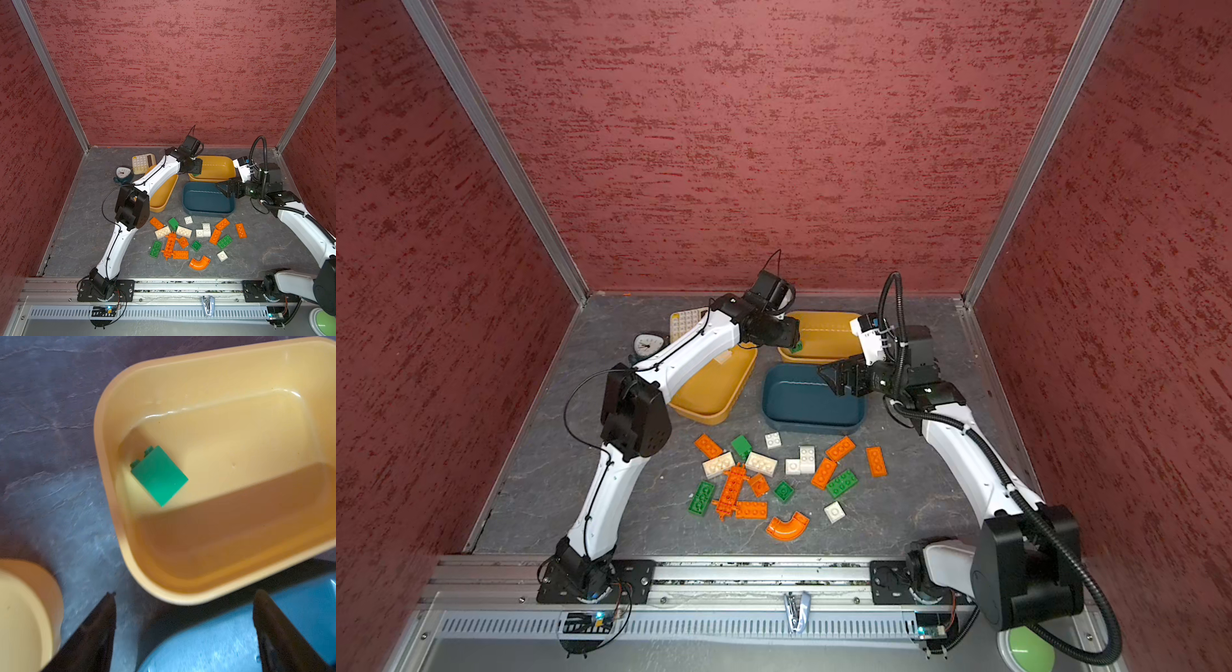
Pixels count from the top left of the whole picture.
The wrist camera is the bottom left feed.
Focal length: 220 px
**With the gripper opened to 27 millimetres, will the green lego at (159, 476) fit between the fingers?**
nope

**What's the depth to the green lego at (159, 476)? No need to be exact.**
around 18 centimetres

